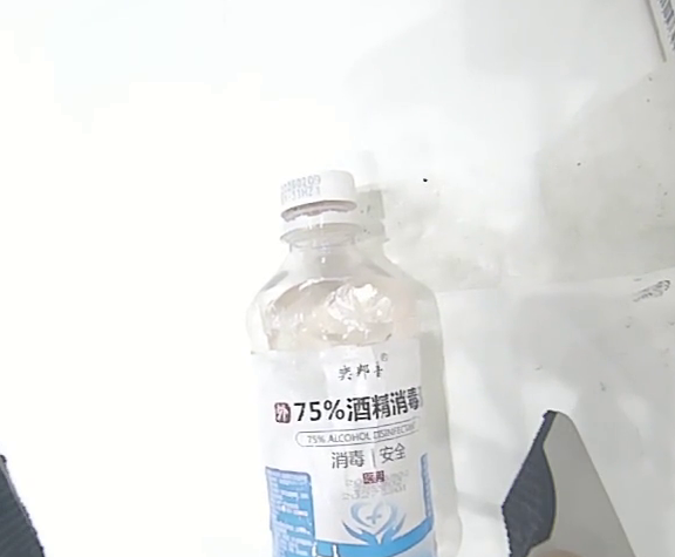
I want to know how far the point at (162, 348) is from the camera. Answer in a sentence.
The estimated depth of the point at (162, 348) from the camera is 27.2 cm.

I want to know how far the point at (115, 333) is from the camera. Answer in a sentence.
The estimated depth of the point at (115, 333) from the camera is 27.9 cm.

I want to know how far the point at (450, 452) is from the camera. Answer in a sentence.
The estimated depth of the point at (450, 452) from the camera is 24.0 cm.

